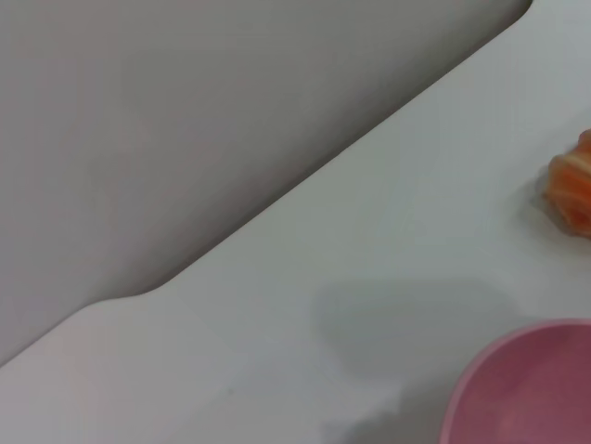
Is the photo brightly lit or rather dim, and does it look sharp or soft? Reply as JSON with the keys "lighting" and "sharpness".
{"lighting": "rather dim", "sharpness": "soft"}
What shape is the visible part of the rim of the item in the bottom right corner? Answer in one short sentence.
The visible part of its rim is a smooth, rounded curve.
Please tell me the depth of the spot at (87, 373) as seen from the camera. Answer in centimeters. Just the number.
36
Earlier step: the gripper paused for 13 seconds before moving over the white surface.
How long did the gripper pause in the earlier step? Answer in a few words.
13 seconds
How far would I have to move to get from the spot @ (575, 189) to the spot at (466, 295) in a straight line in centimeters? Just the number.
8
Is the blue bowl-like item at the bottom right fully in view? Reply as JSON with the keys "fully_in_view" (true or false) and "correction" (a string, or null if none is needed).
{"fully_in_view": false, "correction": "The bowl-like item at the bottom right is pink, not blue."}
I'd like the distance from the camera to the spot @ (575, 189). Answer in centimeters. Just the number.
30
